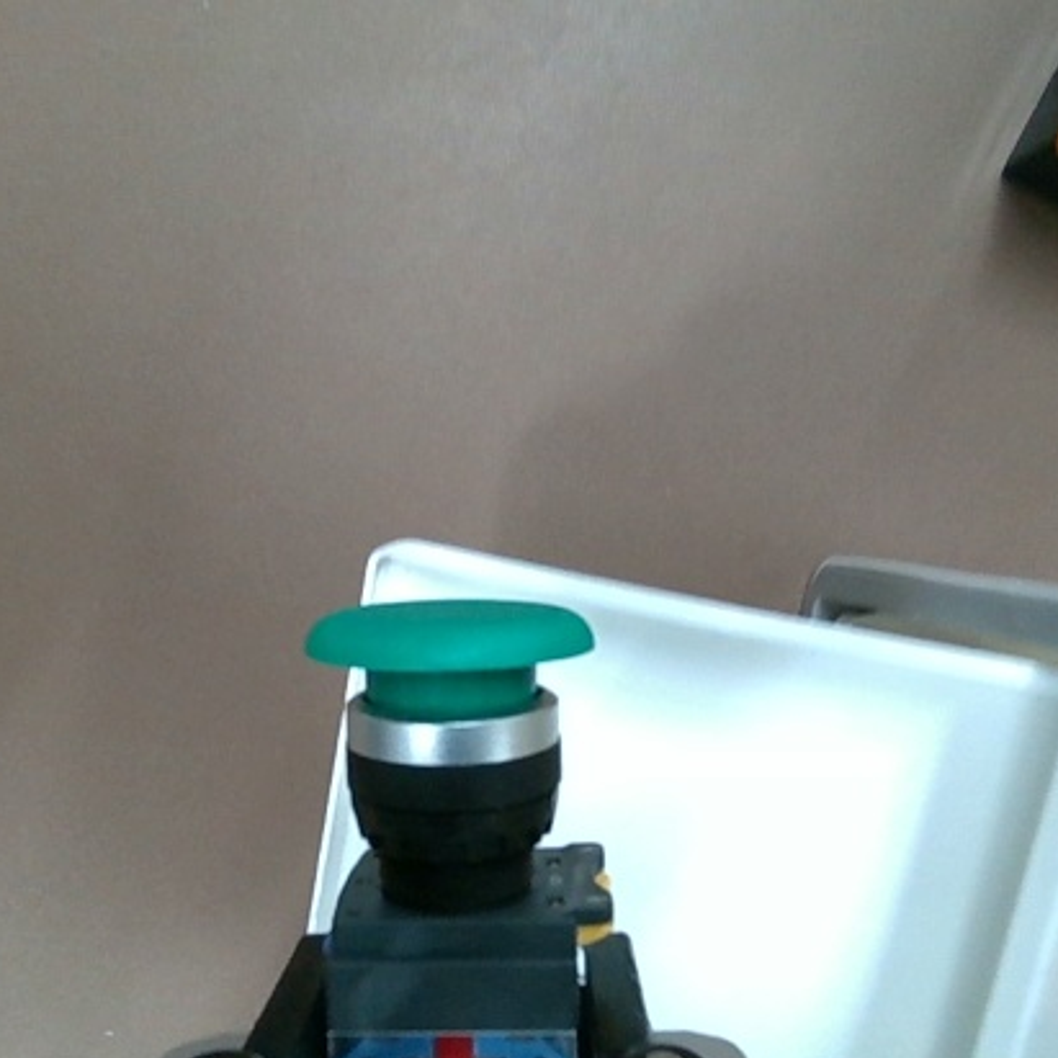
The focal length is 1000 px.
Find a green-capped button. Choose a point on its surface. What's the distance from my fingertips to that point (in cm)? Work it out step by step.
Where the fingertips would meet: pixel (463, 984), depth ≈ 16.4 cm
Green-capped button: pixel (438, 657), depth ≈ 12.5 cm
Ahead = object depth − fingertip depth = 12.5 − 16.4 = -3.9 cm
Right of the fingertips ≈ 0.0 cm
Down from the fingertips ≈ -5.5 cm
Total distance = √(ahead² + right² + down²) = √((-3.9)² + 0.0² + (-5.5)²) = 6.7 cm
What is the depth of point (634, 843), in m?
0.26
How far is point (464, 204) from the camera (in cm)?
31.3
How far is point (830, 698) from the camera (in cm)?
25.3
